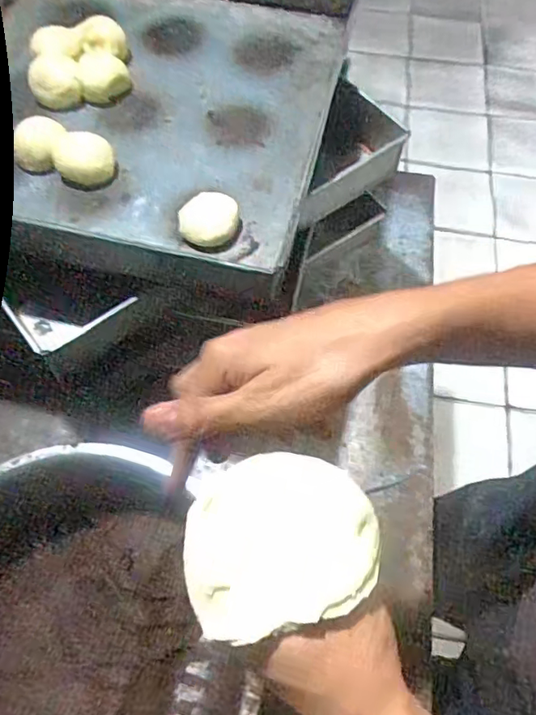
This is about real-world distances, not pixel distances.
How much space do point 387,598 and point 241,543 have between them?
442 mm

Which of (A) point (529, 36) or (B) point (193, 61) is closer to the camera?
(B) point (193, 61)

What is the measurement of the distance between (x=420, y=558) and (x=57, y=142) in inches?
23.64

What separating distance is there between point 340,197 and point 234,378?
0.372 metres

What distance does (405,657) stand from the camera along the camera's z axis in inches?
23.53

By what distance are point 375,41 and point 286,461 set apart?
2311mm

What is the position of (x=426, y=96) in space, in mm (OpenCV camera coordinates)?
(605, -998, 2150)

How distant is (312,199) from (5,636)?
53.9 centimetres

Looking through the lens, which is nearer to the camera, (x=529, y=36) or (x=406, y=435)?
(x=406, y=435)

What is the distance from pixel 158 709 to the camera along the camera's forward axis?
0.565 meters

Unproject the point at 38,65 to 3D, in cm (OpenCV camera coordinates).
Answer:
(-26.2, -33.3, 64.1)

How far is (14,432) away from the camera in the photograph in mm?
686

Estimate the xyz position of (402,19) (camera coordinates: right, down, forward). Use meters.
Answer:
(0.502, -1.259, 2.095)

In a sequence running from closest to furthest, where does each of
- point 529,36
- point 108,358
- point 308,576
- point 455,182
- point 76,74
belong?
1. point 308,576
2. point 108,358
3. point 76,74
4. point 455,182
5. point 529,36

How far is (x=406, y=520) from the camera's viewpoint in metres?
0.657

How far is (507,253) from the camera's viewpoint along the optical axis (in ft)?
5.888

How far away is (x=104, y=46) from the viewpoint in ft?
2.164

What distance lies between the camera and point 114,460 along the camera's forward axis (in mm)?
574

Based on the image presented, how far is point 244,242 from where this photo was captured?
21.57 inches

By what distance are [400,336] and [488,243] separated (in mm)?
1640

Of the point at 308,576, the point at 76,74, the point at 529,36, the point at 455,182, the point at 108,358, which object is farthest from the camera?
the point at 529,36

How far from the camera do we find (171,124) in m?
0.641

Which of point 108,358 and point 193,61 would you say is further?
point 193,61
